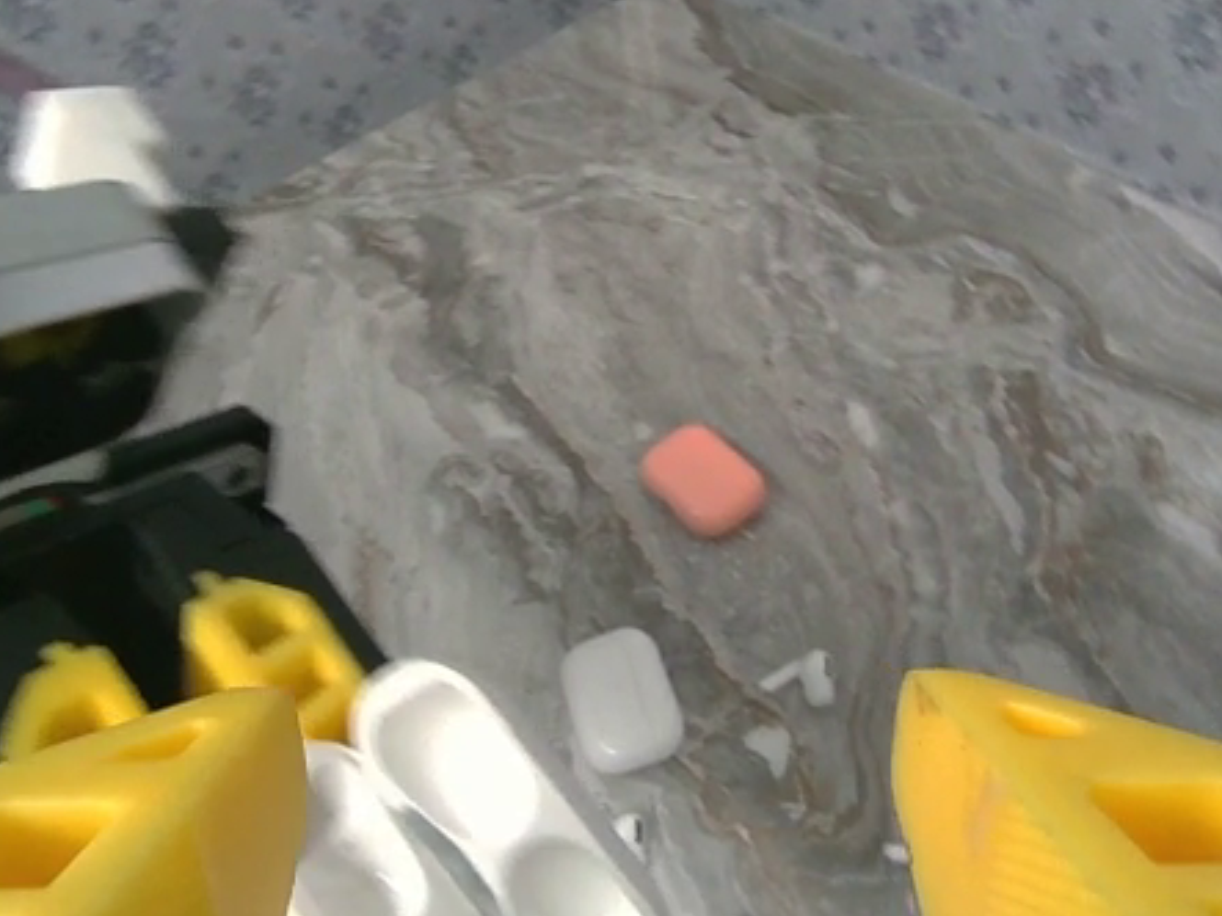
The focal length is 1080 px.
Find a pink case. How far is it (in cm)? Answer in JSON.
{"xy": [702, 481], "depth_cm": 52.3}
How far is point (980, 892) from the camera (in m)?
0.076
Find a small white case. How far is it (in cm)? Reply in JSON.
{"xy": [622, 696], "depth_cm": 45.1}
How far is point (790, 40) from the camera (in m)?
0.826
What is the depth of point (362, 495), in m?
0.569
